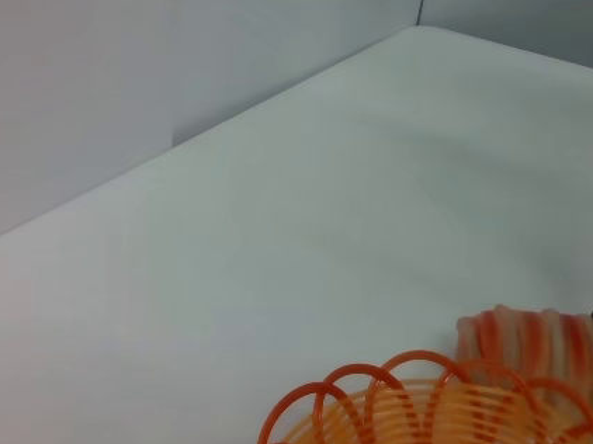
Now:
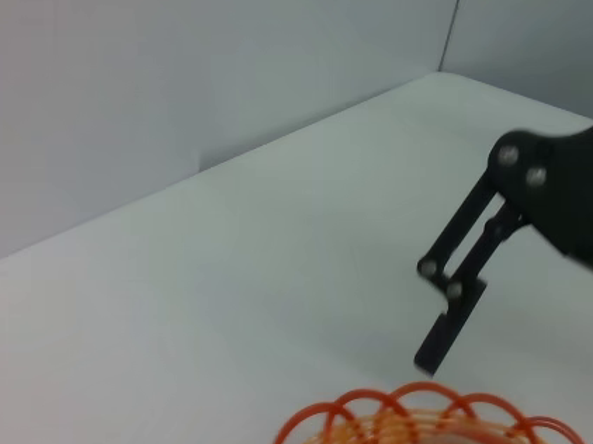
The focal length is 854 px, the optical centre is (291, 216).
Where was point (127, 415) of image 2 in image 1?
[111, 409]
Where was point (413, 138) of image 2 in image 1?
[395, 96]
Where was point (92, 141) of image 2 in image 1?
[56, 124]
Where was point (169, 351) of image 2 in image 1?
[152, 339]
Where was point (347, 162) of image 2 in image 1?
[328, 126]
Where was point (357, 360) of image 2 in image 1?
[349, 332]
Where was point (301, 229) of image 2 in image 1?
[283, 200]
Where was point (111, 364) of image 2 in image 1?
[92, 357]
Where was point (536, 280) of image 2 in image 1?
[528, 234]
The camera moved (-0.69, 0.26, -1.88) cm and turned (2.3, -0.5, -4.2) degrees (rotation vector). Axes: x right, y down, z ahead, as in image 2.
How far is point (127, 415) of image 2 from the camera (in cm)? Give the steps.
Same point in image 1: (111, 409)
Lens distortion: small
Without the rotation = (111, 409) rotated by (-2.3, 0.5, 4.2) degrees = (102, 431)
Parallax in x = 102 - 127 = -25 px
Pixels from centre = 102 - 291 = -189 px
Depth = (focal length × move right - pixels from centre × move ahead) / parallax = (854 × (-0.69) - (-189) × (-1.88)) / (-25) = (-589.26 - 355.32) / (-25) = -944.58 / (-25) = 37.8 cm
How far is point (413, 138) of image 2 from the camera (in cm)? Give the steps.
Same point in image 1: (395, 96)
Lens distortion: small
Without the rotation = (395, 96) rotated by (-2.3, 0.5, 4.2) degrees = (409, 139)
Parallax in x = 409 - 413 = -4 px, too small to triangulate
Depth by eye ≈ 71.6 cm
